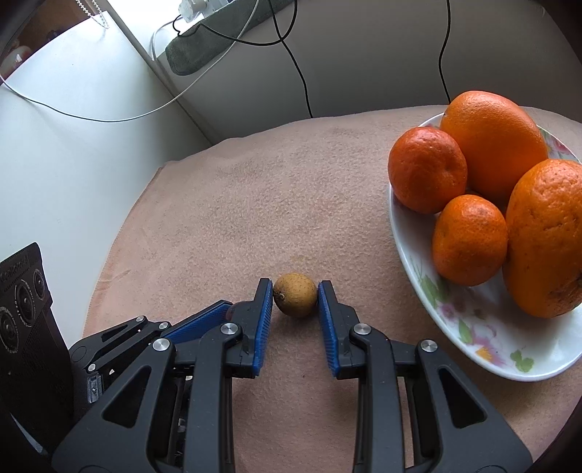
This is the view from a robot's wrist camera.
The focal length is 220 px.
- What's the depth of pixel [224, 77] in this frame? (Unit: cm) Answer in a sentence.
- From the viewpoint of this photo, pixel [224, 77] is 32.5 cm away.
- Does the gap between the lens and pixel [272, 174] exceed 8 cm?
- Yes
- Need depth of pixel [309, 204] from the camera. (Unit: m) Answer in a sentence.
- Pixel [309, 204] has a depth from the camera of 0.168 m.
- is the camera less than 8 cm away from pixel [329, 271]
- No
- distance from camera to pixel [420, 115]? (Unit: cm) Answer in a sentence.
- Pixel [420, 115] has a depth from the camera of 17.5 cm.
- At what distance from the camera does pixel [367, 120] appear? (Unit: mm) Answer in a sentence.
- Relative to the camera, pixel [367, 120] sits at a depth of 197 mm.
